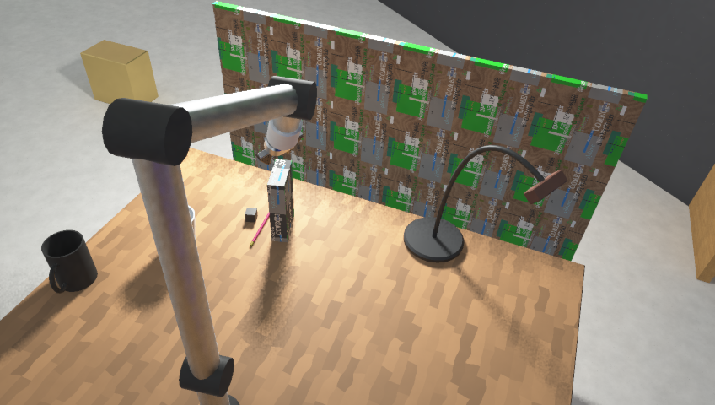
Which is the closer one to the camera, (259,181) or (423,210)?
(259,181)

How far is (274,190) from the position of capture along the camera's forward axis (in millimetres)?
1172

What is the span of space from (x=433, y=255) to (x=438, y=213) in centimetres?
9.8

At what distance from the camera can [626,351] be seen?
6.720ft

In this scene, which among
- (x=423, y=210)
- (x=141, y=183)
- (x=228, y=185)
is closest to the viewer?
(x=141, y=183)

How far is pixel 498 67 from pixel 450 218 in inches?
20.07

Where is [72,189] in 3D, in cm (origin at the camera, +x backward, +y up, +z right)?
(-257.7, 6.3, -136.8)

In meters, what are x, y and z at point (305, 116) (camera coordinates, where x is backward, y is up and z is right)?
(-0.811, 0.131, -0.078)

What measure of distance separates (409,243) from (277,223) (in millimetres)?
313

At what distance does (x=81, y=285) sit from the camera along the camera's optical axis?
1140mm

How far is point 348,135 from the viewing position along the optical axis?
61.93 inches

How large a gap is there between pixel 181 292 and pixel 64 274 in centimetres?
57.8

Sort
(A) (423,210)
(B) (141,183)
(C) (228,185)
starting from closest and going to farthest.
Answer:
(B) (141,183), (C) (228,185), (A) (423,210)

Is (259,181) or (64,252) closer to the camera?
(64,252)

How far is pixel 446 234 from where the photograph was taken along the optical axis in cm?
130.2

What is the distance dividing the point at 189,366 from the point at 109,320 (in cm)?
38.6

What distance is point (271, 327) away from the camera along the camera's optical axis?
110.0 centimetres

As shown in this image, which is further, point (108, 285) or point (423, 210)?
point (423, 210)

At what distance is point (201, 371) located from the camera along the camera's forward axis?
0.79 metres

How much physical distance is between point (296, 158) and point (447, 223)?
0.60 m

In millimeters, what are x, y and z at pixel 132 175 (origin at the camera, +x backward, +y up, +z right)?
(-2678, 137, -1122)

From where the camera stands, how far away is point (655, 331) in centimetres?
212.5

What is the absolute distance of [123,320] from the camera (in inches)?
43.15
